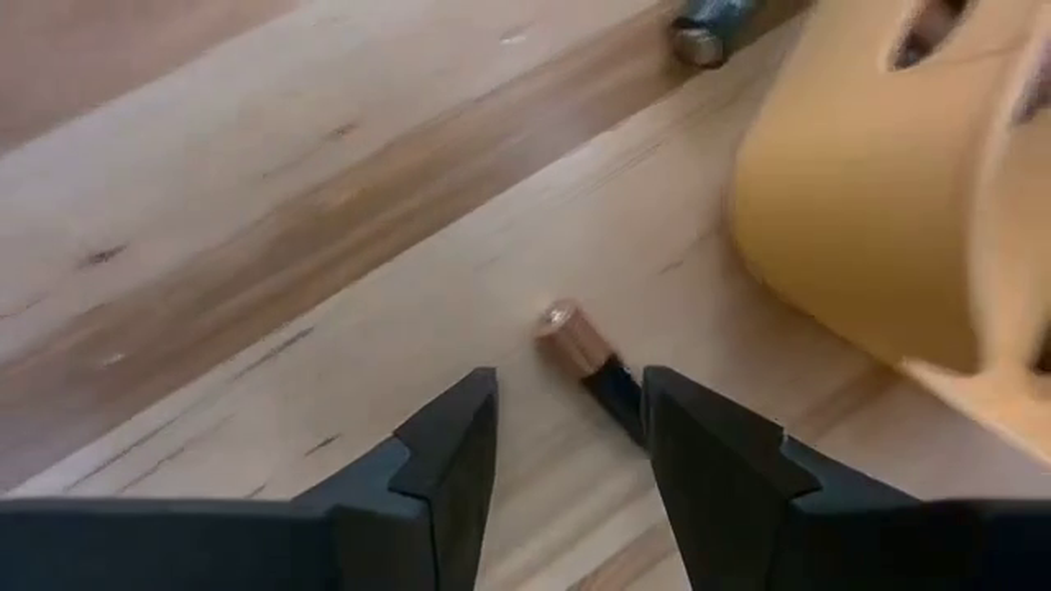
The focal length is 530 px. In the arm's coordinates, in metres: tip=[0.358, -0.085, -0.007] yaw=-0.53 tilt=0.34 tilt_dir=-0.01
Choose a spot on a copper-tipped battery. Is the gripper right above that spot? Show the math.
Copper-tipped battery: pixel (587, 361)
Going straight down, the gripper lands at: (577, 392)
Offset right in the picture ~ 0.002 m
Offset up in the picture ~ 0.007 m
Picture right, in the arm's axes = (cos(yaw), sin(yaw)) = (cos(-0.53), sin(-0.53)) = (0.863, -0.506)
Picture up, in the arm's axes = (-sin(yaw), cos(yaw)) = (0.506, 0.863)
Move = offset right * picture right + offset up * picture up = 0.002 * (0.863, -0.506) + 0.007 * (0.506, 0.863) = (0.005, 0.005) m
Target = tip + move = (0.358, -0.085) + (0.005, 0.005) = (0.363, -0.080) m
Distance to move = sqrt(0.005**2 + 0.005**2) = 0.007 m
Lined up (within 0.02 m)? 0.007 < 0.02, so yes
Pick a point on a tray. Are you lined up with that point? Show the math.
Tray: pixel (887, 183)
Going straight down, the gripper lands at: (577, 392)
Offset right in the picture ~ 0.028 m
Offset up in the picture ~ 0.041 m
Picture right, in the arm's axes = (cos(yaw), sin(yaw)) = (cos(-0.53), sin(-0.53)) = (0.863, -0.506)
Picture up, in the arm's axes = (-sin(yaw), cos(yaw)) = (0.506, 0.863)
Move = offset right * picture right + offset up * picture up = 0.028 * (0.863, -0.506) + 0.041 * (0.506, 0.863) = (0.045, 0.021) m
Target = tip + move = (0.358, -0.085) + (0.045, 0.021) = (0.403, -0.064) m
Distance to move = sqrt(0.045**2 + 0.021**2) = 0.050 m
Lined up (within 0.02 m)? 0.050 >= 0.02, so no
